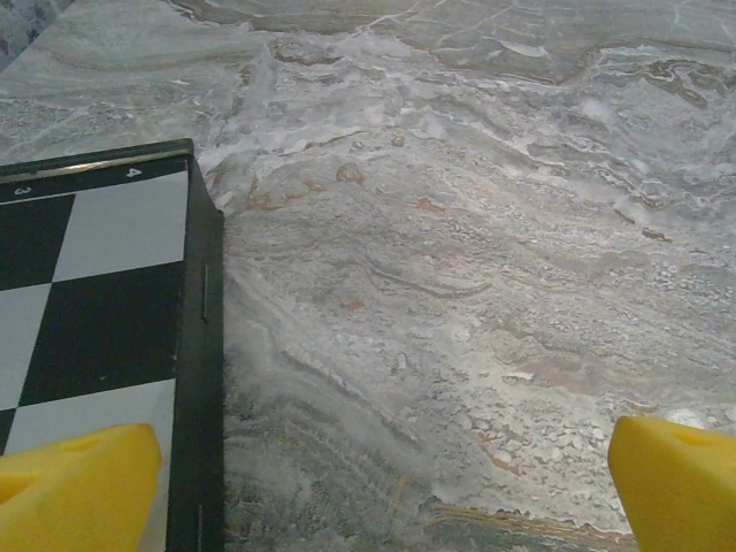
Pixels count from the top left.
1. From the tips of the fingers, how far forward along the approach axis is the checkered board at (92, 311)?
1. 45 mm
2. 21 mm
1
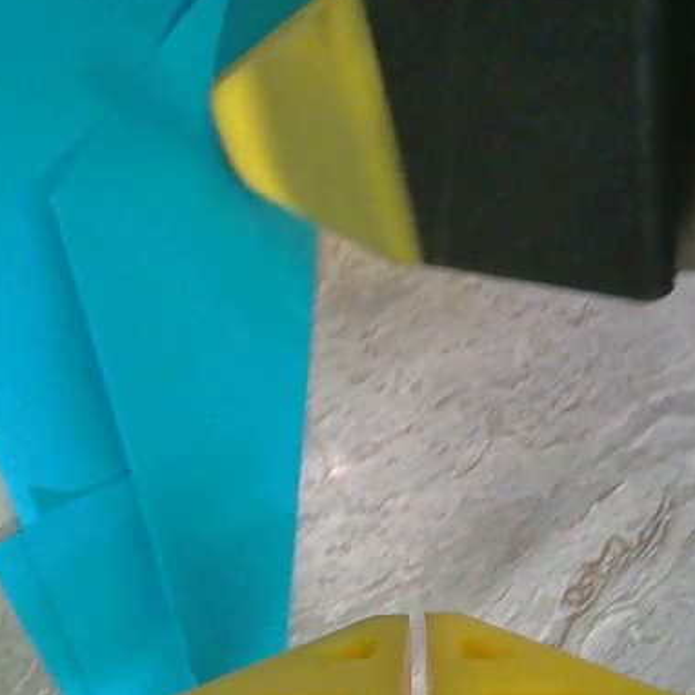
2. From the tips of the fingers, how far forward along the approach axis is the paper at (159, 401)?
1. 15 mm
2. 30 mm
2
